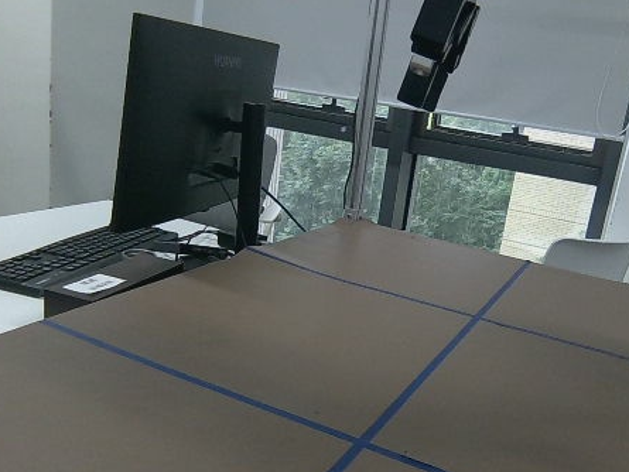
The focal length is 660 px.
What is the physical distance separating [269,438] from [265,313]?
0.29 meters

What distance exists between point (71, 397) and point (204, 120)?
0.65 metres

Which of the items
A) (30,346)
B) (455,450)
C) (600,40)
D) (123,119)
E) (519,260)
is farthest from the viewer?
(600,40)

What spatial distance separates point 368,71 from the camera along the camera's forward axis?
4.393 ft

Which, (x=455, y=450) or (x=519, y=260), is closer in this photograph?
(x=455, y=450)

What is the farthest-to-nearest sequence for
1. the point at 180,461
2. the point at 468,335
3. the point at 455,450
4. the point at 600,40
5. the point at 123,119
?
the point at 600,40 → the point at 123,119 → the point at 468,335 → the point at 455,450 → the point at 180,461

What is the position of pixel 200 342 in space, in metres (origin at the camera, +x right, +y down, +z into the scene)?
(-0.128, 0.120, 0.744)

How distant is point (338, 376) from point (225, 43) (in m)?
0.69

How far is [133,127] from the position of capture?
96.6 cm

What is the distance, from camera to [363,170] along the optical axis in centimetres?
138.6

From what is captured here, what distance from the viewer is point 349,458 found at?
553 mm

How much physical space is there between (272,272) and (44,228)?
67.0cm

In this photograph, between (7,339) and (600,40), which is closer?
(7,339)

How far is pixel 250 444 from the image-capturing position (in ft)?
1.84

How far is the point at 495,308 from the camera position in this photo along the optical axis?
0.97 meters

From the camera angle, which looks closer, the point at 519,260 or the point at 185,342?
the point at 185,342

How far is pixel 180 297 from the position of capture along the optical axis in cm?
87.1

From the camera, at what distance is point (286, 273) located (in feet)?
3.34

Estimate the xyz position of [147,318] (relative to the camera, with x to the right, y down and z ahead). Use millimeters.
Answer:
(-197, 99, 794)

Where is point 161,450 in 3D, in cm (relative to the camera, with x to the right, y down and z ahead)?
(-12.4, 17.5, 54.0)

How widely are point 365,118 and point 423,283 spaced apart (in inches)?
17.65

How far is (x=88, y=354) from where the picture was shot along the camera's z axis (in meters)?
0.69

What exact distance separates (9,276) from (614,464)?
37.15 inches
